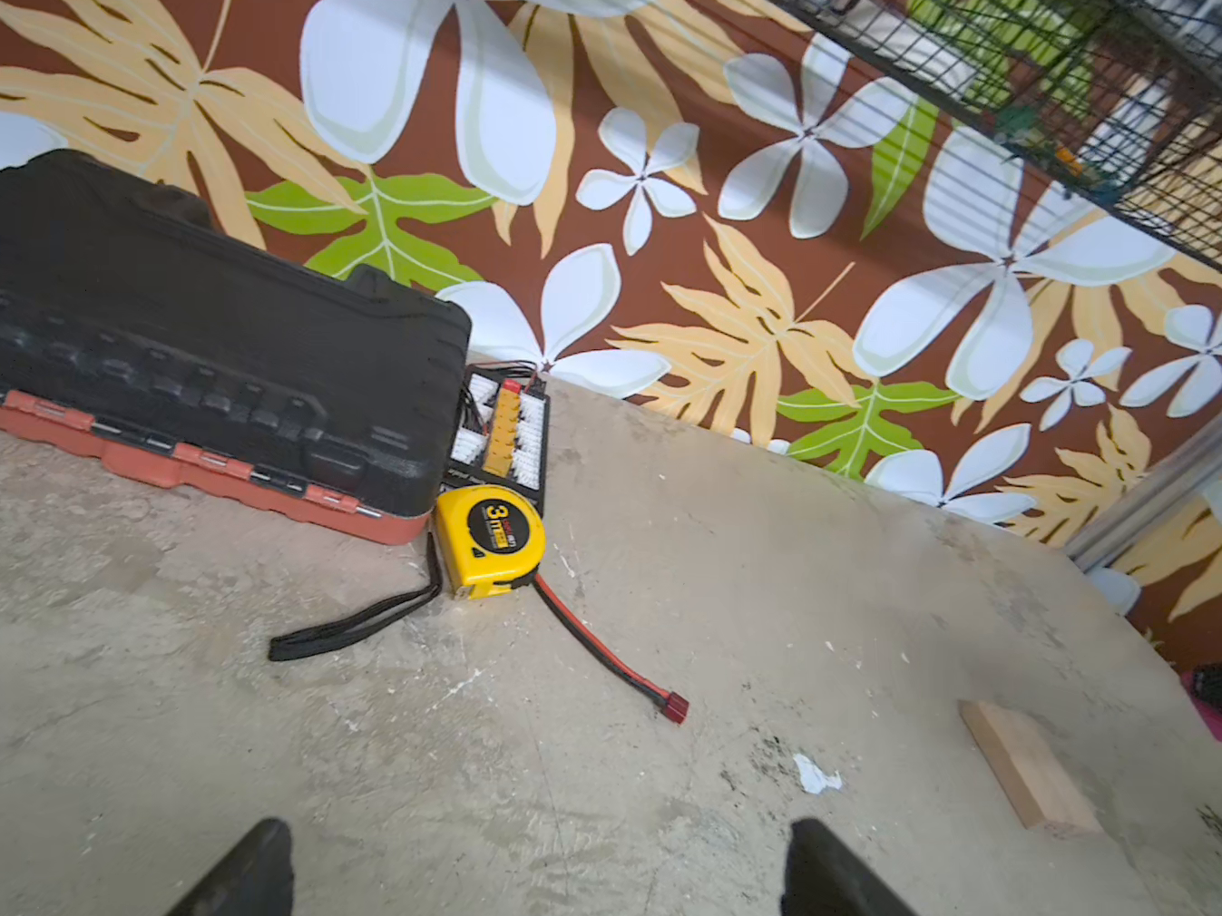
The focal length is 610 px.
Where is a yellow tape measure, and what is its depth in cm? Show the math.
Pixel: (485, 520)
Edge pixels: (480, 485), (502, 593)
Span in the image = √((502 - 480)² + (593 - 485)²) = 110 px
Real span ≈ 5.9 cm
Distance = focal length · real span / span in the image = 610 · 5.9 / 110 = 32.7 cm
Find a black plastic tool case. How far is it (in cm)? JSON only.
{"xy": [56, 281], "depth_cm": 28.1}
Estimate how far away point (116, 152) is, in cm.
44.8
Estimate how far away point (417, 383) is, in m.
0.339
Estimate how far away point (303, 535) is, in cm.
31.0
